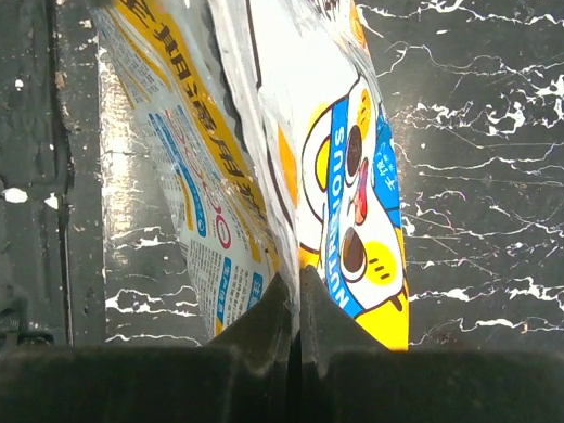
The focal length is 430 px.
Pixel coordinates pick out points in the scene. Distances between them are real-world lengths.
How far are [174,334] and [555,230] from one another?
0.42 metres

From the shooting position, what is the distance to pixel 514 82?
399 mm

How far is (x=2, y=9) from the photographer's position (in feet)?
1.08

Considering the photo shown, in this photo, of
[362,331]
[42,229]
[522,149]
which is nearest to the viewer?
[362,331]

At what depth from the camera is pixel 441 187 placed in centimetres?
41.5

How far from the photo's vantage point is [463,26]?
378 mm

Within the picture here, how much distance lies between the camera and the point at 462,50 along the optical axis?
1.259ft

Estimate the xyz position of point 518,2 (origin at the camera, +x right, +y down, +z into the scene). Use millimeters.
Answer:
(218, -192, 380)

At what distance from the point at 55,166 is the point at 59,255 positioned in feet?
0.26

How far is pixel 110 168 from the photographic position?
36.8 centimetres

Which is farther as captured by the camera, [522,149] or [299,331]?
[522,149]

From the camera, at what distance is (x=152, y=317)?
15.98 inches

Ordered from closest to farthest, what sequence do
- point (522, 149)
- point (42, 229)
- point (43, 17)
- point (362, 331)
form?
point (362, 331) < point (43, 17) < point (42, 229) < point (522, 149)

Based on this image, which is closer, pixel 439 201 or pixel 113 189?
pixel 113 189

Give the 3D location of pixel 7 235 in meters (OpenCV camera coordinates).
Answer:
(-0.234, 0.021, 0.371)

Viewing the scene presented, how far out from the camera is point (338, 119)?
0.533 feet

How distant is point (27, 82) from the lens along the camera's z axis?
34.5cm

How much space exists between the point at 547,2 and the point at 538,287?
29.6 cm

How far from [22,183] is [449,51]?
39.0cm

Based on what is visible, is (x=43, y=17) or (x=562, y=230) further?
(x=562, y=230)

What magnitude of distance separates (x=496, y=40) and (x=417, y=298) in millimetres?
264

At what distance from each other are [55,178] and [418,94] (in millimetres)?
327

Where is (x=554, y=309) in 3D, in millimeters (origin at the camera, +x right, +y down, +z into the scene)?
(318, 114, 475)
